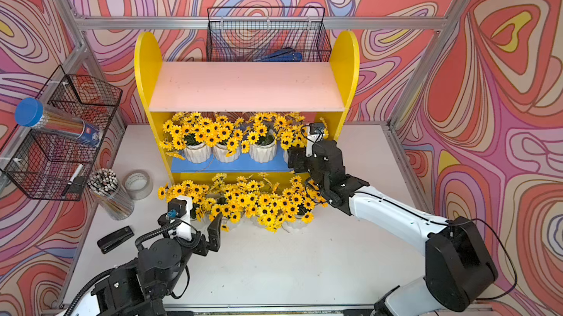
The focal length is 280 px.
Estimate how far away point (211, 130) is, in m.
0.815
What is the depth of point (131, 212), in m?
0.954
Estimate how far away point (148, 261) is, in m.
0.479
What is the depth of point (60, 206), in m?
0.855
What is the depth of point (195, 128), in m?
0.820
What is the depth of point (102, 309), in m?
0.490
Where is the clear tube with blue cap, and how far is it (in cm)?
(90, 133), 77.0 cm
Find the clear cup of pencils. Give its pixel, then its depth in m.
(103, 183), 0.815 m
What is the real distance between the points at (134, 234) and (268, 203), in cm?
45.3
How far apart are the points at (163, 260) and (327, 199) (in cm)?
37.2
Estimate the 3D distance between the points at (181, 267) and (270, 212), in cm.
36.8
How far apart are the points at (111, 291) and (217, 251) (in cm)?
22.0
